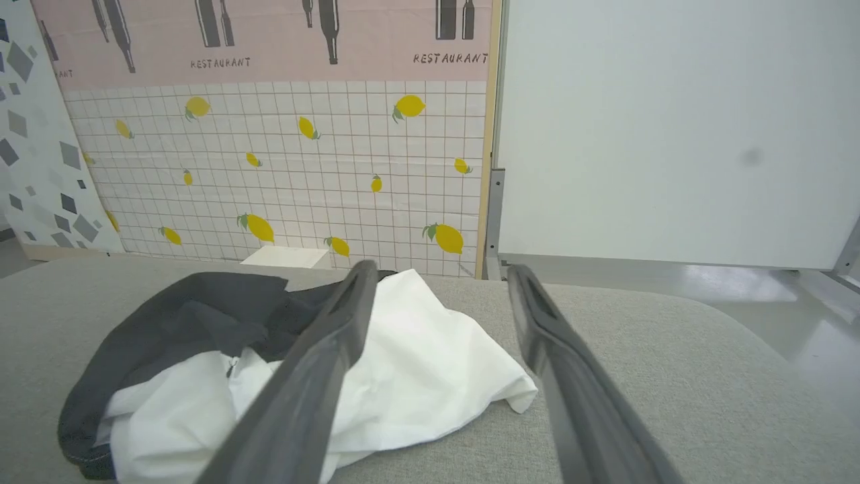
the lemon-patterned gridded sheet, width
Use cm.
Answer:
47.3 centimeters
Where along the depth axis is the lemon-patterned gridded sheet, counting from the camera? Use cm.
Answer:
92.1 centimeters
